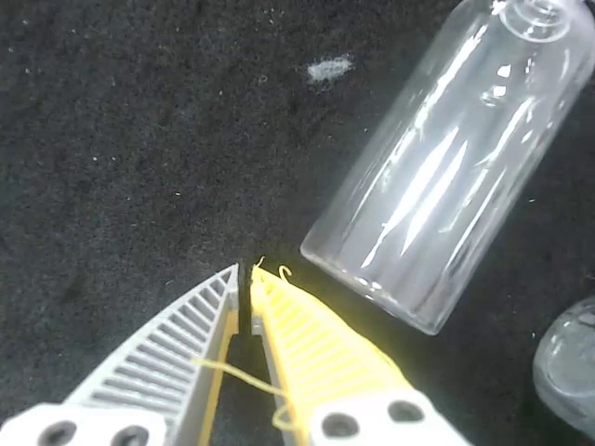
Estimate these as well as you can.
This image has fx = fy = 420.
- Determine the distance from the nearby bottle at [436, 176] to the spot at pixel [581, 255]. (in mm)
- approx 57mm
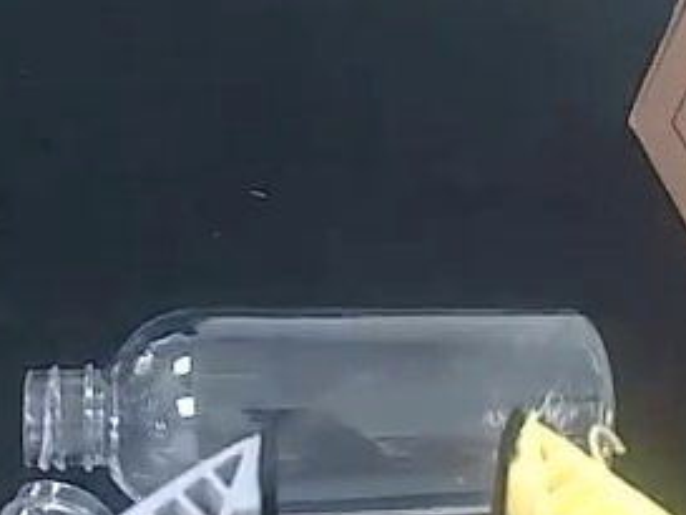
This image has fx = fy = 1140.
- Determine the distance from the spot at pixel [358, 237] to the spot at pixel [348, 167]. (in mm)
- approx 27mm
